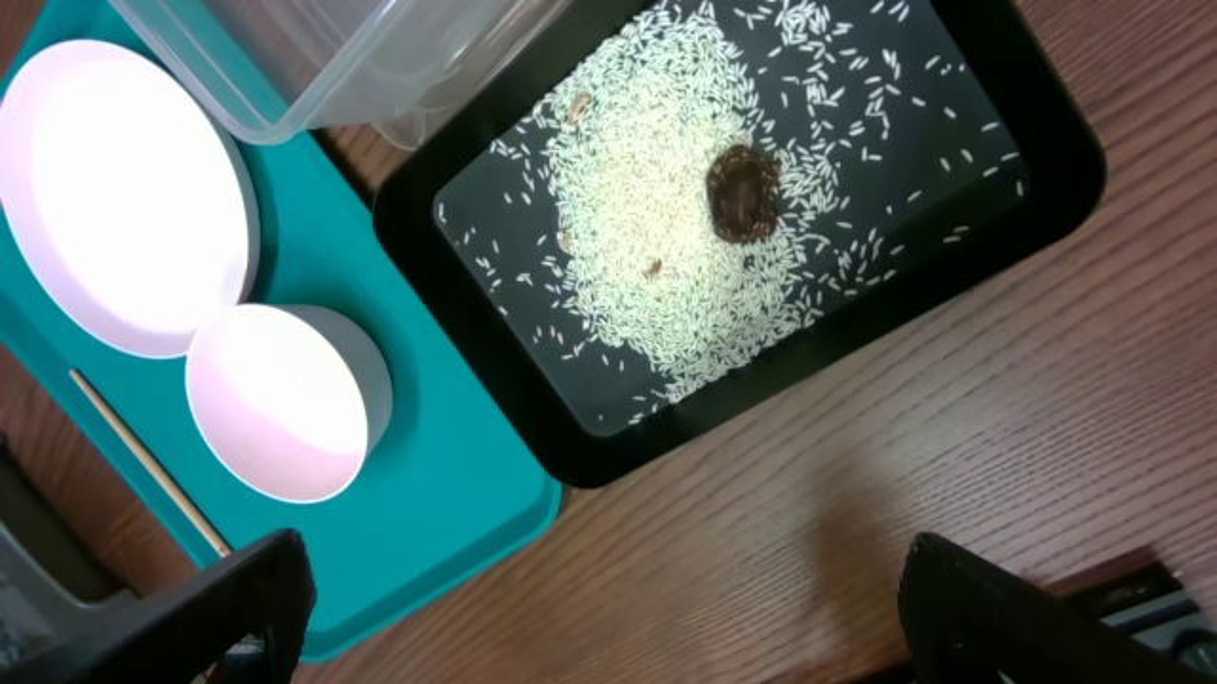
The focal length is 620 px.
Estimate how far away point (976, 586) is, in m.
0.076
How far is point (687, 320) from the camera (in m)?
0.318
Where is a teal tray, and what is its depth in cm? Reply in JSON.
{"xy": [449, 500], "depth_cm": 39.3}
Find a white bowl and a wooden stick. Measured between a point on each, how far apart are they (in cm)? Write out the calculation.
White bowl: at (289, 388), depth ≈ 38.7 cm
Wooden stick: at (128, 437), depth ≈ 44.9 cm
Offset across the image ≈ 15.7 cm
Depth offset = 44.9 − 38.7 = 6.2 cm
Straight-line distance = √(offset across the image² + depth offset²) = √(15.7² + 6.2²) = 16.9 cm
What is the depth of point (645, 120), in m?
0.293
